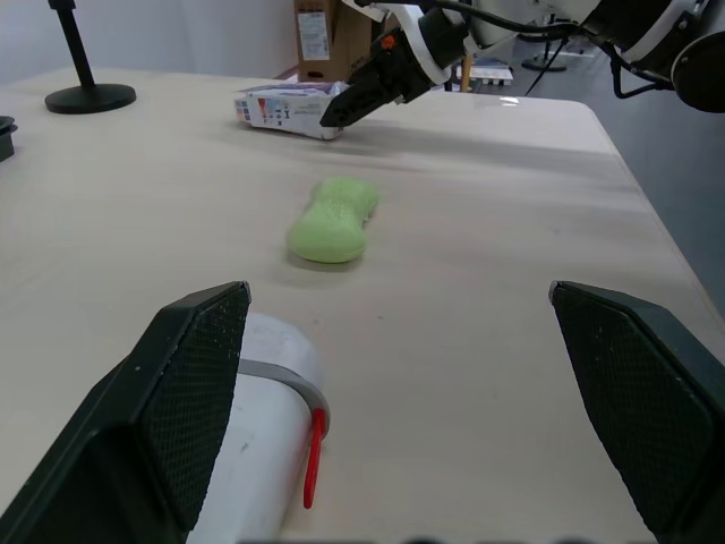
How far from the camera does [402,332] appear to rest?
9.43 inches

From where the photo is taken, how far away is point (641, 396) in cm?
7.1

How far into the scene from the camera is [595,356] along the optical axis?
85 millimetres

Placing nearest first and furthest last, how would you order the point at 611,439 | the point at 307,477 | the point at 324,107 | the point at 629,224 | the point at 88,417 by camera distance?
1. the point at 88,417
2. the point at 611,439
3. the point at 307,477
4. the point at 629,224
5. the point at 324,107

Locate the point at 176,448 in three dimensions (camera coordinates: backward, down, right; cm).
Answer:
(-6.5, 2.6, -2.8)

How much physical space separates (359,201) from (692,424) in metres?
0.27

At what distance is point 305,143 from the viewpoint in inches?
18.11

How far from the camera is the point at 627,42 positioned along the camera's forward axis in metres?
0.34

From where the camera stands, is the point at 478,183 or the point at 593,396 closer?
the point at 593,396

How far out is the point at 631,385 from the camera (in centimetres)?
7.4

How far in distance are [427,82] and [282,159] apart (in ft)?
0.50

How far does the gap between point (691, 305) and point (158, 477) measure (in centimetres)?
30.3

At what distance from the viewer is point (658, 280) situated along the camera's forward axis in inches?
11.19

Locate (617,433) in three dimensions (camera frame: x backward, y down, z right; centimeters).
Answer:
(-7.8, 2.9, 4.5)

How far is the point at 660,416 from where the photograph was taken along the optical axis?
0.219 feet

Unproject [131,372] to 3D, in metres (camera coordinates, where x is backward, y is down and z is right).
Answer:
(-0.064, 0.015, -0.034)

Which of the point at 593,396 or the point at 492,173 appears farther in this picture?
the point at 492,173

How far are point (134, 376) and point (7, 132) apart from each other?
48.0 cm

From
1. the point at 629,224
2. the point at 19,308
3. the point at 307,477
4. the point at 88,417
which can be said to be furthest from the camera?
the point at 629,224

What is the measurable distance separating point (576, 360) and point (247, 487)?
4.03 inches

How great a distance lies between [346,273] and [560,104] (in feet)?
1.57

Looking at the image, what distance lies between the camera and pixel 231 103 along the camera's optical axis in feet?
1.88

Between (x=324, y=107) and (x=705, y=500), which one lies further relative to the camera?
(x=324, y=107)
